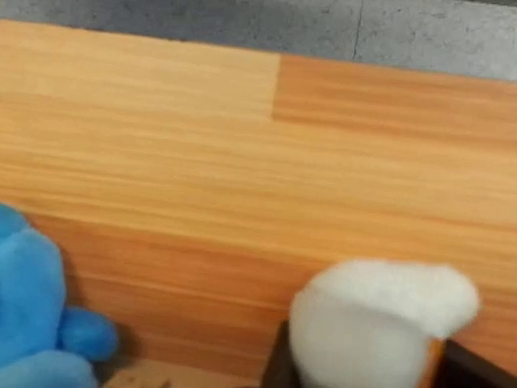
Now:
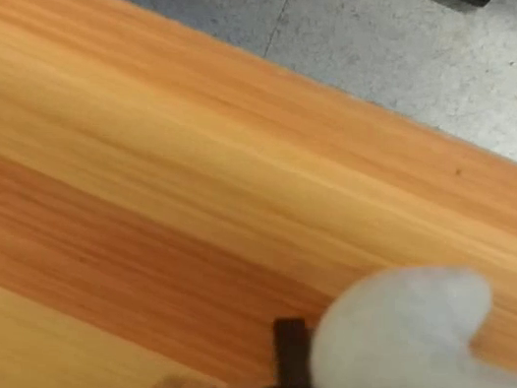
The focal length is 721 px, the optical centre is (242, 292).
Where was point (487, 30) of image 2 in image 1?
out of view
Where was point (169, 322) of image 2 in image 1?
out of view
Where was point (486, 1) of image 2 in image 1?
out of view
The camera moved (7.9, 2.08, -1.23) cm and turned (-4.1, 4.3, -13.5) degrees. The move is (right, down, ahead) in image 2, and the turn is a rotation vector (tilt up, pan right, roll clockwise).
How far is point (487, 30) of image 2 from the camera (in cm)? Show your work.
In image 1: out of view, so can't triangulate
Depth ≈ 72.3 cm
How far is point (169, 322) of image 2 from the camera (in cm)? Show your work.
In image 1: out of view, so can't triangulate
Depth ≈ 20.0 cm
